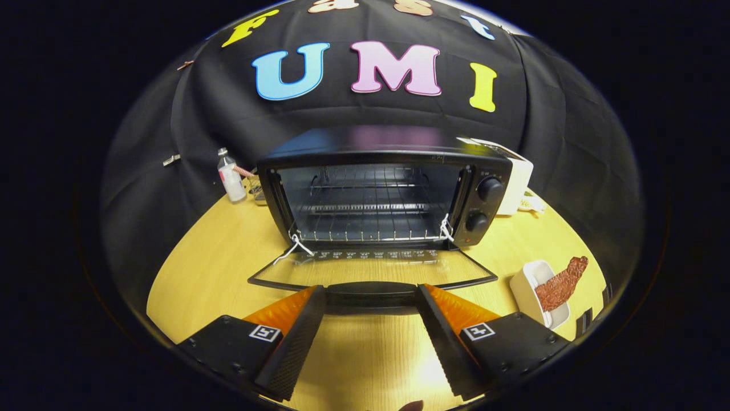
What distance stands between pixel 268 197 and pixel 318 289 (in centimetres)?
16.7

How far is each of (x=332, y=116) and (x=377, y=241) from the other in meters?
0.605

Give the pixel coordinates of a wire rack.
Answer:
[370,228]

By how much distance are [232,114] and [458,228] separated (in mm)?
925

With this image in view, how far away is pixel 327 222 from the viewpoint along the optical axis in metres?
0.340

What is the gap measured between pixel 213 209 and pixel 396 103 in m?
0.778

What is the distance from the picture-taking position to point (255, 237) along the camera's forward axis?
0.337 meters

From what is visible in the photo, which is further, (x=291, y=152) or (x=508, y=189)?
(x=508, y=189)

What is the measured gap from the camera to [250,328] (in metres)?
0.061

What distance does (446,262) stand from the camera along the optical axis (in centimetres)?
28.5

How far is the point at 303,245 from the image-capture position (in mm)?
296

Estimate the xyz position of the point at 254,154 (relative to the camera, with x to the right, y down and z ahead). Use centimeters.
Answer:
(-51.0, -29.3, 66.8)

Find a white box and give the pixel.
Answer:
(516, 177)

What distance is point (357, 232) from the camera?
12.52 inches

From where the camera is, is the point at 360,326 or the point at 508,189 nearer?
the point at 360,326

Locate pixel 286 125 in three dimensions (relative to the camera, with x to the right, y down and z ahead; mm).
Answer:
(-344, -408, 622)

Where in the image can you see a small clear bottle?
[231,177]

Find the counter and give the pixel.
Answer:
(365, 354)

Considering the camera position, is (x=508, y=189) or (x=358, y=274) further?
(x=508, y=189)

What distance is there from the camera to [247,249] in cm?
30.9

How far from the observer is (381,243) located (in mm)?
303

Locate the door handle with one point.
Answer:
(370,294)

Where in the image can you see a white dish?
(527, 288)
